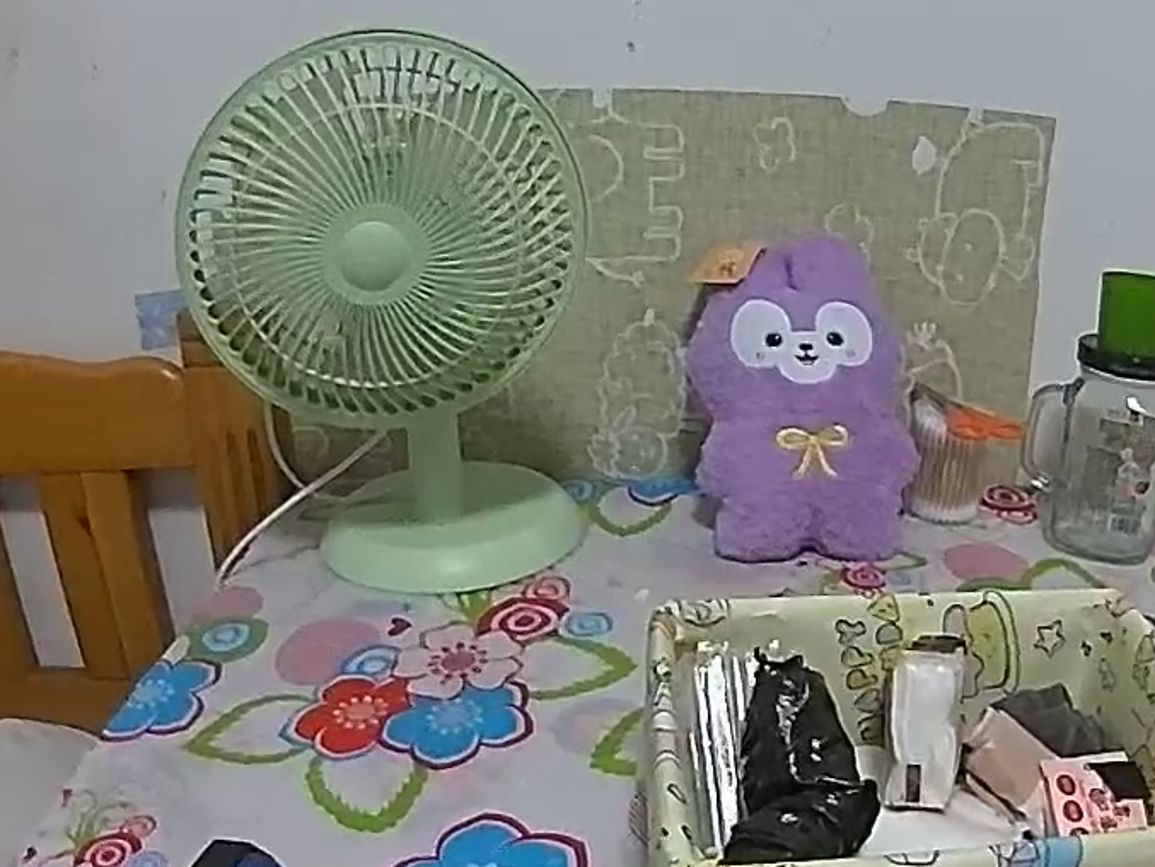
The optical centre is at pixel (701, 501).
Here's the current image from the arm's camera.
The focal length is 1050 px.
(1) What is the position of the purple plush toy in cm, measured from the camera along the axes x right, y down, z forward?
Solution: (5.3, -8.9, 64.1)
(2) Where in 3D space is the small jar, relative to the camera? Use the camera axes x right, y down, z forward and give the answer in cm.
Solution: (15.5, -6.5, 69.2)
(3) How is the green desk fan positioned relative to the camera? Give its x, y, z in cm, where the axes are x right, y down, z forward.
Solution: (-16.3, -13.2, 48.7)
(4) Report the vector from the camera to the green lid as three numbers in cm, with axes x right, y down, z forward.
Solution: (26.3, -14.7, 60.8)
